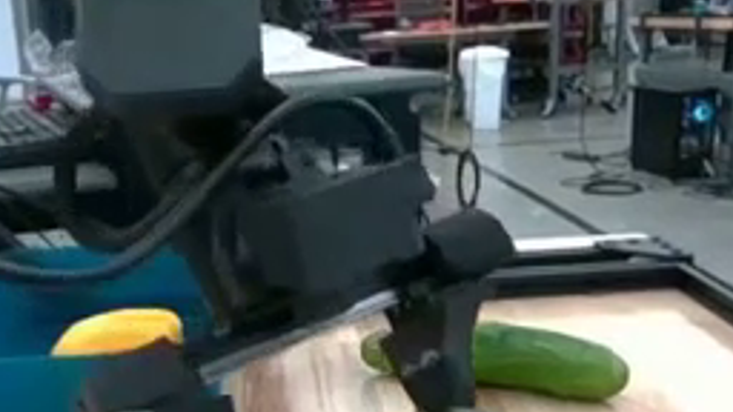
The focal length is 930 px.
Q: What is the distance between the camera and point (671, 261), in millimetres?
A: The depth is 833 mm.
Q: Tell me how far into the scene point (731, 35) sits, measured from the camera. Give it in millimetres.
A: The depth is 4677 mm.
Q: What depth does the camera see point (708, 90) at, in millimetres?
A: Close to 4645 mm.
